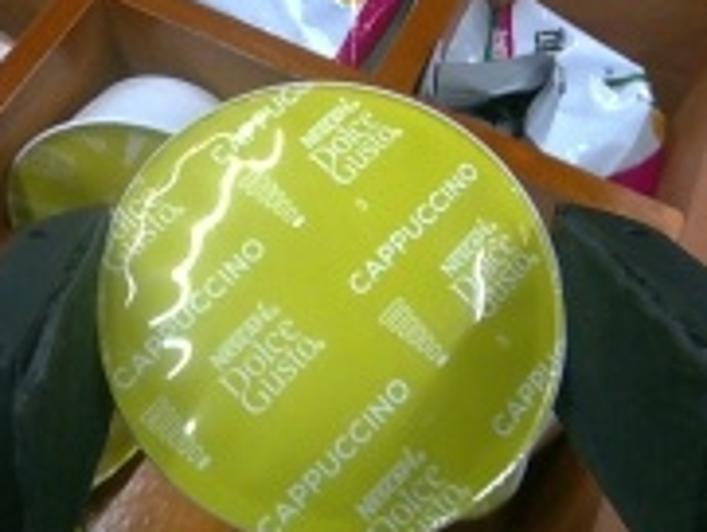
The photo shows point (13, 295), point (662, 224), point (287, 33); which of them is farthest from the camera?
point (287, 33)

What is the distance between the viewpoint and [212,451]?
0.088 metres

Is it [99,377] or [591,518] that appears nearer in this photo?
[99,377]

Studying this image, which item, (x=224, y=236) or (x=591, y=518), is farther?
(x=591, y=518)

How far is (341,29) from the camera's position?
0.597 ft

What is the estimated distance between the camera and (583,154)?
0.179 metres

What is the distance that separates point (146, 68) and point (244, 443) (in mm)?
111

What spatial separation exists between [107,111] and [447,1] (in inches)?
2.88

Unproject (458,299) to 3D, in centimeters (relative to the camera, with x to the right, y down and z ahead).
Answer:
(1.1, 0.3, 9.2)

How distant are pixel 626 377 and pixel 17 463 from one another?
2.25 inches

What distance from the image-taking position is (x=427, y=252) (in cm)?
9.3

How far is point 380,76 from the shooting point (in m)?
0.165

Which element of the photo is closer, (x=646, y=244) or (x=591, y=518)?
(x=646, y=244)

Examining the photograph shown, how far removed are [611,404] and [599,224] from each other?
19 millimetres

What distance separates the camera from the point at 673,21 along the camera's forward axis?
192mm

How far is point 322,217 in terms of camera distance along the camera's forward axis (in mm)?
92

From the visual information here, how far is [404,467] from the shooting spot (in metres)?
0.089

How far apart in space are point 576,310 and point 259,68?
0.090m

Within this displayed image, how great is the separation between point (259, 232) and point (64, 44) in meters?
0.090

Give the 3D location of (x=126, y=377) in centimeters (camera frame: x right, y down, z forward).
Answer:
(-2.4, 1.2, 8.8)

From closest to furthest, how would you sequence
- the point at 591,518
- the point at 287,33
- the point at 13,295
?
the point at 13,295
the point at 591,518
the point at 287,33

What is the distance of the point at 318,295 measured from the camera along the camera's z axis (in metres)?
0.090

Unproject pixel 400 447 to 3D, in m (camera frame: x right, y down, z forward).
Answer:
(0.004, 0.018, 0.089)
